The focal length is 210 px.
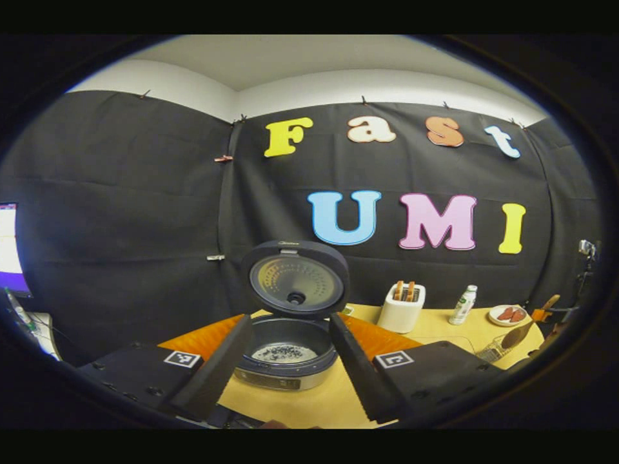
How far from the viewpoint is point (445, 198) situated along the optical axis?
0.763 m

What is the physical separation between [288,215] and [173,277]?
71.1 cm

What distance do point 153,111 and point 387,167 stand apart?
1253 millimetres

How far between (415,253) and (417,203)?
25.0 centimetres

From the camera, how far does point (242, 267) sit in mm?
446

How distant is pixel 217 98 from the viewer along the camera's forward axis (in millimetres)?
1194

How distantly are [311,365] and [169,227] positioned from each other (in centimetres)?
94.3

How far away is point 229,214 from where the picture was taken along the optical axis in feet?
3.797

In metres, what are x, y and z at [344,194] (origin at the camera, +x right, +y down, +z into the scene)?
(0.166, -0.200, 0.937)

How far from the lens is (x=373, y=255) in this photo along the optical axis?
2.981 ft

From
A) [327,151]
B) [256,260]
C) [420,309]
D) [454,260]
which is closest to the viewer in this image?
[256,260]

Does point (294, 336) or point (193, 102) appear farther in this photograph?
point (193, 102)

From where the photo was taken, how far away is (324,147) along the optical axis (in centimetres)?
96.1

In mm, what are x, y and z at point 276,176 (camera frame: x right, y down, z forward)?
(-171, -341, 1057)

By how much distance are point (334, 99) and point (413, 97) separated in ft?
1.550

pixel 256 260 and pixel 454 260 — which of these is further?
pixel 454 260

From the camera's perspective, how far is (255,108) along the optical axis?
1.201m

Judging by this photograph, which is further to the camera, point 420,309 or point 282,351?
point 420,309

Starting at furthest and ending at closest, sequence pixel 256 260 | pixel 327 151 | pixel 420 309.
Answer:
pixel 327 151 > pixel 420 309 > pixel 256 260

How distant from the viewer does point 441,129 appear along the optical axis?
2.290ft

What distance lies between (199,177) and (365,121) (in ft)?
3.126

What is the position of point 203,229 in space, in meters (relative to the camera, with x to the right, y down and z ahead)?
(-0.591, -0.016, 1.041)

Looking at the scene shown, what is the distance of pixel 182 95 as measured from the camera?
89.3 cm
